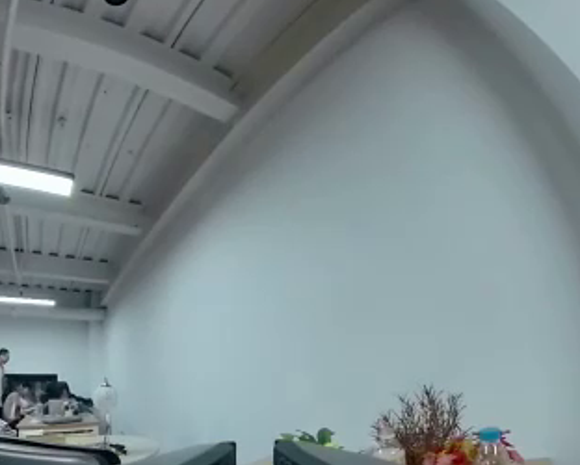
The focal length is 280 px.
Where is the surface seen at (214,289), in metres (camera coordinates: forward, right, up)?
(1.741, -0.485, -0.355)

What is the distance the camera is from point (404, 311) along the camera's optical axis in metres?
0.922

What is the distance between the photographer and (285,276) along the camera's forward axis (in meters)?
1.351

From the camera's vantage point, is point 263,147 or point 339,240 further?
point 263,147

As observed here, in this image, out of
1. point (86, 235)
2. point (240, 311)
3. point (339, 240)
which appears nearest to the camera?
point (339, 240)

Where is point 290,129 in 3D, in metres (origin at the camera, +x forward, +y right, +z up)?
(1.596, 0.010, 0.575)

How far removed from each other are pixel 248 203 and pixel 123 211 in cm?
172.5

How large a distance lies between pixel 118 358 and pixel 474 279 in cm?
374.6

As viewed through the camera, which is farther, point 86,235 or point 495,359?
point 86,235

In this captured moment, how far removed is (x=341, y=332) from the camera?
1.065m

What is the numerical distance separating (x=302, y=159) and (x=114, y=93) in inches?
55.51

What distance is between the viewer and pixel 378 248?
1.063 m

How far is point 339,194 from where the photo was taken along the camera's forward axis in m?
1.257

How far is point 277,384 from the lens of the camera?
3.927 feet

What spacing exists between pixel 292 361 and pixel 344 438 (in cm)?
40.8

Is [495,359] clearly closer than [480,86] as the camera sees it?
Yes

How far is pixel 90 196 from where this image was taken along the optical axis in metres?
2.454

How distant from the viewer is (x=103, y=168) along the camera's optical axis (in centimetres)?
225.5

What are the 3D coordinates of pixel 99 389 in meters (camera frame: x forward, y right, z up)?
(1.042, -0.941, -0.731)

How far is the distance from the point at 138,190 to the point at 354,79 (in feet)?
7.273

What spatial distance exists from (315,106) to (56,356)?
4.936 meters

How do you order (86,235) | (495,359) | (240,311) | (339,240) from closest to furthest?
1. (495,359)
2. (339,240)
3. (240,311)
4. (86,235)

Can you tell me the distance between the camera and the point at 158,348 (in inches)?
84.14
